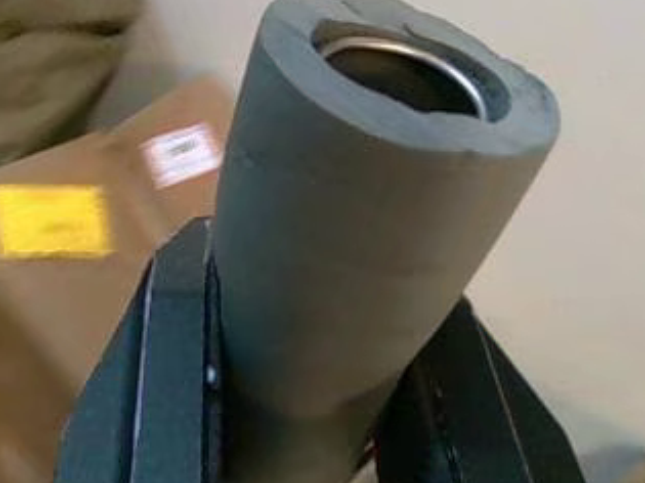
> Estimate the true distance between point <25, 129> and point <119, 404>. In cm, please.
72.3 centimetres
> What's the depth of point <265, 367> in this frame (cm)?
7.6 centimetres
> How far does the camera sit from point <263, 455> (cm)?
8.6 centimetres
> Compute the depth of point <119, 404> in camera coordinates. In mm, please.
73 millimetres
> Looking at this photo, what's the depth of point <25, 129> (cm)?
73.7 centimetres
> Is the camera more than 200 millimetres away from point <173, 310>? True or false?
false
